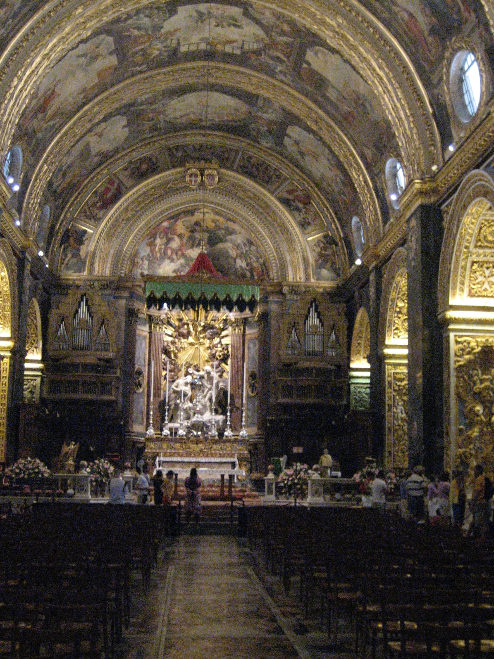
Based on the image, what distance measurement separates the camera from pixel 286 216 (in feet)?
99.5

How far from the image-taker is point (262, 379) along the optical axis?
31.1m

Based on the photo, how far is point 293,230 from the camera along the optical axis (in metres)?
30.4

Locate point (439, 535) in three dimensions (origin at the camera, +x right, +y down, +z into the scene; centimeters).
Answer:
(246, 264, 1080)

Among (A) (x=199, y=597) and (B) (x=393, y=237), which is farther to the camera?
(B) (x=393, y=237)

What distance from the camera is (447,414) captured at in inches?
734

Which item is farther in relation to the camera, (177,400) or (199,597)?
(177,400)

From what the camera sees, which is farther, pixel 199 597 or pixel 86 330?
pixel 86 330

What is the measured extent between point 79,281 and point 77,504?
1475cm

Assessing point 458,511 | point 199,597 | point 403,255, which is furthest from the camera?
point 403,255

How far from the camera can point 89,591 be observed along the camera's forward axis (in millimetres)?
5801

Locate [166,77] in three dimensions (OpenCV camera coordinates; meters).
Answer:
(-2.44, -7.67, 25.69)

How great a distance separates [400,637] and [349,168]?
2140 cm

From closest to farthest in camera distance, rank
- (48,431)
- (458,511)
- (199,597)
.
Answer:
(199,597), (458,511), (48,431)

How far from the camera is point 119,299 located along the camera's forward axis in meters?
30.3

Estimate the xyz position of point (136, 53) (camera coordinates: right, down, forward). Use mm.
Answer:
(-3145, -7817, 23950)

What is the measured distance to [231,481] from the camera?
74.7 ft

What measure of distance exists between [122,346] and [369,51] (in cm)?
1400

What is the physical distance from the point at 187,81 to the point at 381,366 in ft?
34.8

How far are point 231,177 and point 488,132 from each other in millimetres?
15148

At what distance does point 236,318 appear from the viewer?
108ft

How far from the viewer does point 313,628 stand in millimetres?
8403

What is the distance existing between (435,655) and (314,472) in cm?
1678
